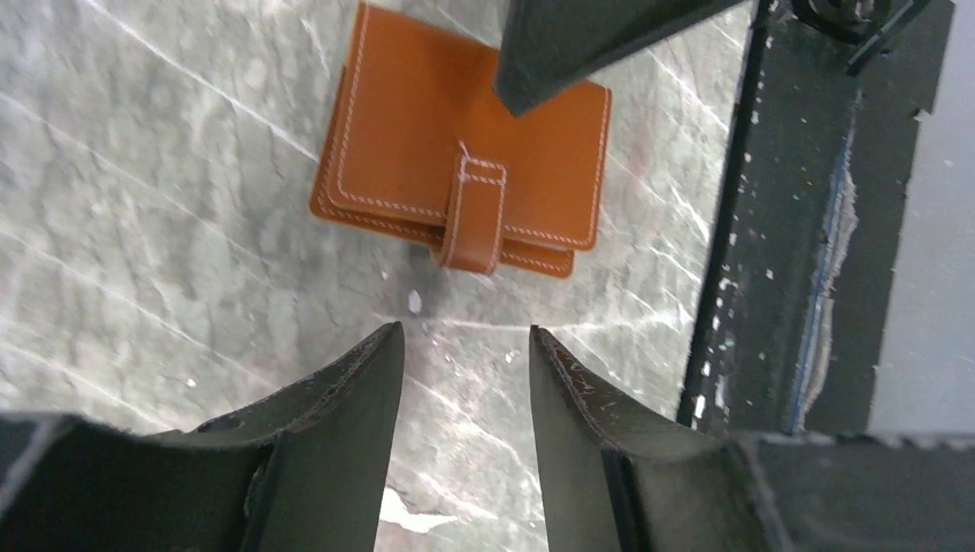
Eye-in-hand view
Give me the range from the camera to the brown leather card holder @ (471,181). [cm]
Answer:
Around 18.0 cm
